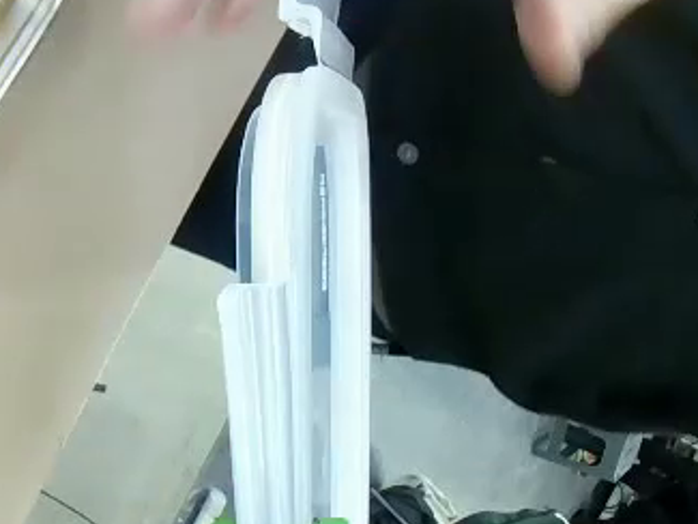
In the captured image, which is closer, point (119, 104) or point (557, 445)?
point (119, 104)

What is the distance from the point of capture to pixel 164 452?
171.1 centimetres

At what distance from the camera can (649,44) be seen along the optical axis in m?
0.383

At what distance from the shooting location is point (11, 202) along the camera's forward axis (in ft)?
1.316

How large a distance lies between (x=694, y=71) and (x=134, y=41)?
0.311m

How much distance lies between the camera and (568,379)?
0.438 meters

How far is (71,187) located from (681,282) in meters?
0.340

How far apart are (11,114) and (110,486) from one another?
4.617 feet

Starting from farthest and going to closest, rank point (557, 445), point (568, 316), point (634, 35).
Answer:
point (557, 445)
point (568, 316)
point (634, 35)

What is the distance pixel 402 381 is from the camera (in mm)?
2289

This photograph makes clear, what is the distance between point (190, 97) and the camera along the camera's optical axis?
0.472 m

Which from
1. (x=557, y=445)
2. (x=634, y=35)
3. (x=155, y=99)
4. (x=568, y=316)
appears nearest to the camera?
(x=634, y=35)

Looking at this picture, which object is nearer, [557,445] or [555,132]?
[555,132]

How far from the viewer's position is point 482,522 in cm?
180.8

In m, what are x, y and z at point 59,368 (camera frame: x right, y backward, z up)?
(-0.179, -0.454, -0.065)

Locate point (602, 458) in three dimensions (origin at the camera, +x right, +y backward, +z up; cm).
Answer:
(106.4, -303.1, -78.1)

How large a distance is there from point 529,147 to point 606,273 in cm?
8.7

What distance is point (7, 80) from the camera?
13.12 inches

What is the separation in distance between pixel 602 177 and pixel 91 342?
0.321m

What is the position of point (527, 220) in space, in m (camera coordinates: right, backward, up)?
(0.103, -0.439, 0.025)

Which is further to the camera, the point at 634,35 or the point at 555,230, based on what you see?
the point at 555,230

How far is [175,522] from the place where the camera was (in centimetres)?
180.1

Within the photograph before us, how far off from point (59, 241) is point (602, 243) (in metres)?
0.307
